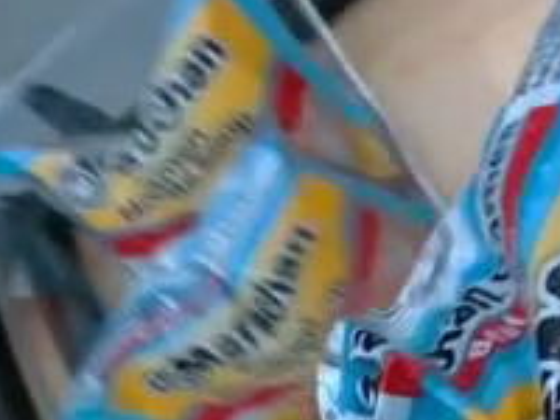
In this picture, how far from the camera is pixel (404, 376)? 10.5 centimeters
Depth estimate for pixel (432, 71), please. 40.0 centimeters
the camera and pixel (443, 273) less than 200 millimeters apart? Yes
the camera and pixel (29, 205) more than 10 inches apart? Yes
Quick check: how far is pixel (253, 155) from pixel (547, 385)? 22.4 centimeters
